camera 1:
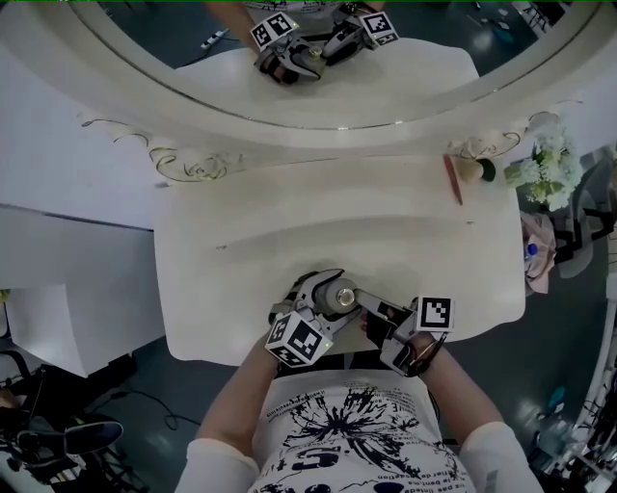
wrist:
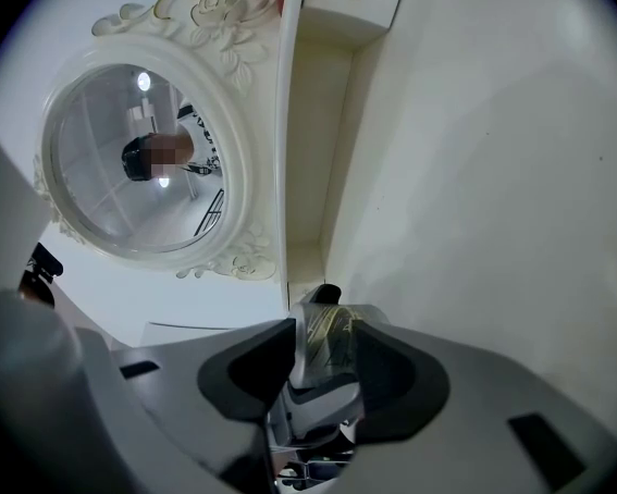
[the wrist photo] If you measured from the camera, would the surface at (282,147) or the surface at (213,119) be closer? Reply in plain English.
The nearer one is the surface at (282,147).

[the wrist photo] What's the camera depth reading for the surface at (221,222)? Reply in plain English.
I'd estimate 32.5cm.

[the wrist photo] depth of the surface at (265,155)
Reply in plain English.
It's 23.4cm away.

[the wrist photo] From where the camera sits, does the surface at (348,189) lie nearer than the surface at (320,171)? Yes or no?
Yes

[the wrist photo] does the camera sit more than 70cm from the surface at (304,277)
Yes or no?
No

